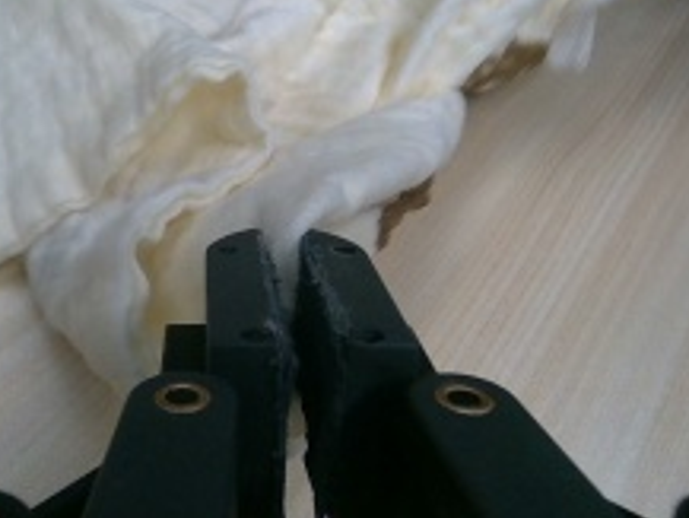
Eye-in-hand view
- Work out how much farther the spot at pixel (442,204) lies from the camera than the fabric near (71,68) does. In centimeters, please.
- 5.2 cm
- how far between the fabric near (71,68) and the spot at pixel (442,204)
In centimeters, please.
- 10.6 cm
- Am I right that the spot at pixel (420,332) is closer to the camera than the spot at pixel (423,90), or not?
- no
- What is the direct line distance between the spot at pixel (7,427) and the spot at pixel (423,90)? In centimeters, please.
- 11.2 cm
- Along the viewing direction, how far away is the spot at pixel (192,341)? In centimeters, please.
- 8.4 cm
